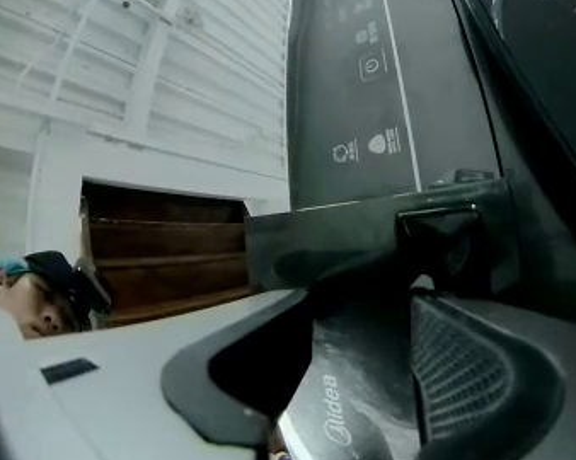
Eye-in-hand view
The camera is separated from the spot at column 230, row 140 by 234.4 centimeters.
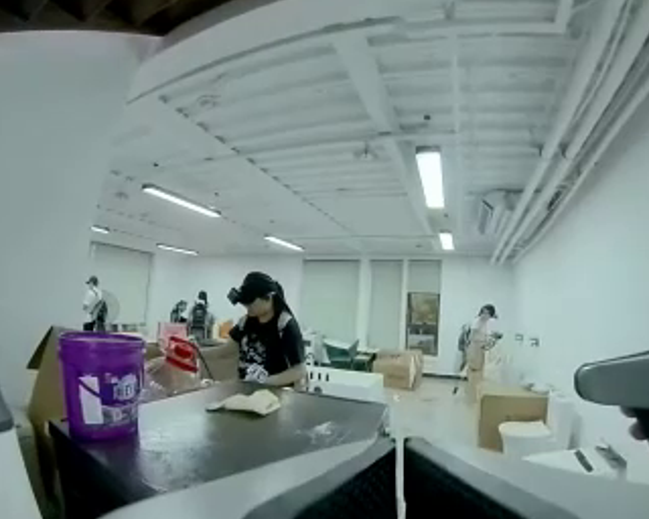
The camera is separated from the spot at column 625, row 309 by 134.0 centimeters.
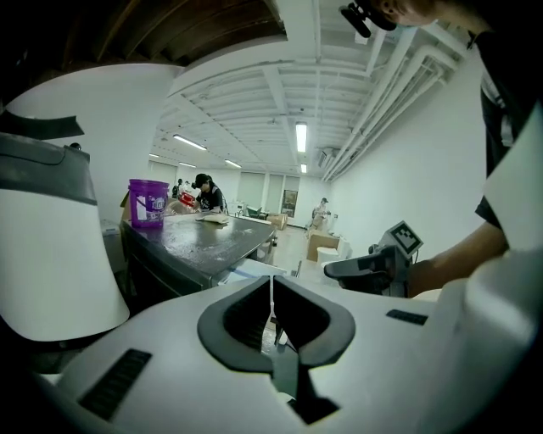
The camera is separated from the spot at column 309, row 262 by 282.3 centimeters.
